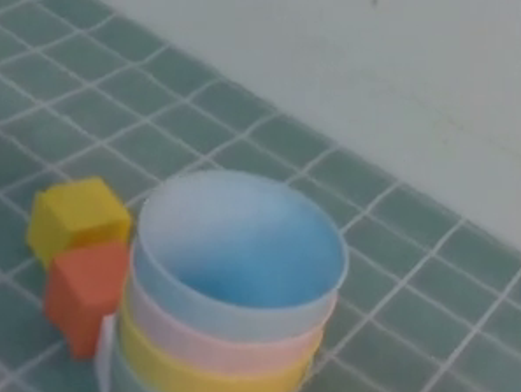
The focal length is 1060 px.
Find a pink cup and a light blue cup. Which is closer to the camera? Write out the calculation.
Pink cup: at (193, 348), depth ~ 36.1 cm
Light blue cup: at (239, 257), depth ~ 40.3 cm
Compare the depths: 36.1 < 40.3
Answer: pink cup
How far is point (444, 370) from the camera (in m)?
0.543
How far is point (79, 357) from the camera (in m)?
0.471
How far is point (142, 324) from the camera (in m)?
0.369
